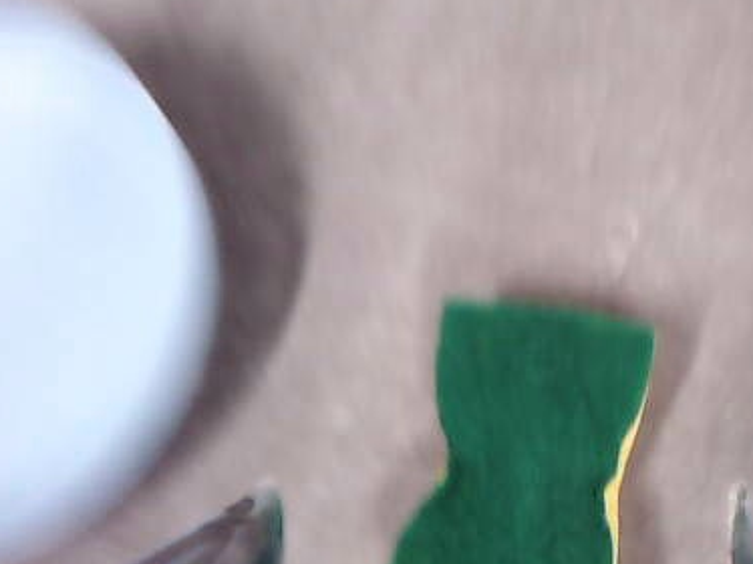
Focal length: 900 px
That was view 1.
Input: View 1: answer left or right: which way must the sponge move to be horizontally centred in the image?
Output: left
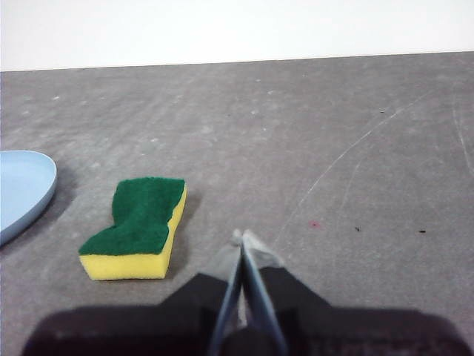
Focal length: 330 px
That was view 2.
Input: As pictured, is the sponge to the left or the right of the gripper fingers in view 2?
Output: left
